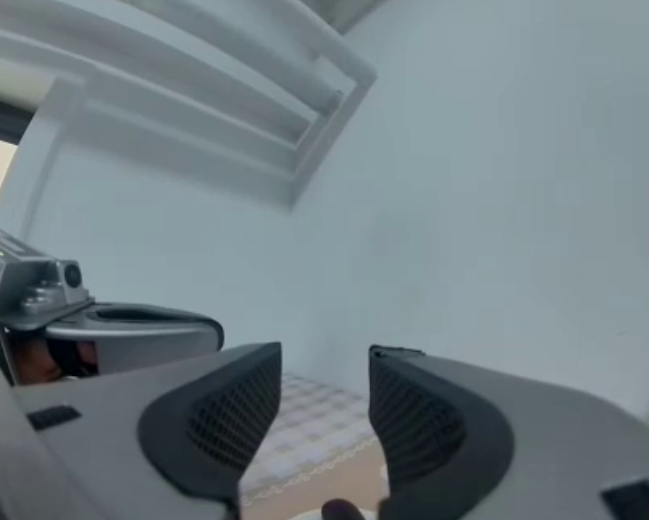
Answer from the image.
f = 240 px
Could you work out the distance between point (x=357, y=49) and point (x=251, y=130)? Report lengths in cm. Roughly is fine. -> ~63 centimetres
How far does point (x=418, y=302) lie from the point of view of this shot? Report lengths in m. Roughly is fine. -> I'd say 0.60 metres.
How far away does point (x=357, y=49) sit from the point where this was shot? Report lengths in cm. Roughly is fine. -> It's 87 centimetres away.
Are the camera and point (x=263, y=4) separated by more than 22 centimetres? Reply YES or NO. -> YES
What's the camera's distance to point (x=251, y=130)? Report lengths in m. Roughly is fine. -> About 0.98 metres.
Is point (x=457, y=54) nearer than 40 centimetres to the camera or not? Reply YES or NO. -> NO
